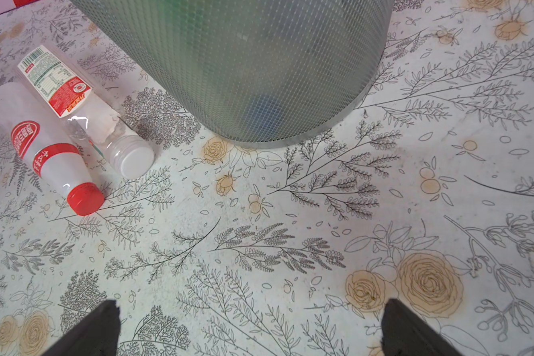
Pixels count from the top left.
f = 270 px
If you crop this photo from the top edge downward, is the red-and-white bottle at column 44, row 147 the last of the two to be cut away, compared with the white-capped bottle at column 44, row 69? Yes
Treated as a south-up map, would the red-and-white bottle at column 44, row 147 lie to the north of the white-capped bottle at column 44, row 69? Yes
Suppose the white-capped bottle at column 44, row 69 stays put and the gripper edges right from the camera's view. Does the gap between them shrink? No
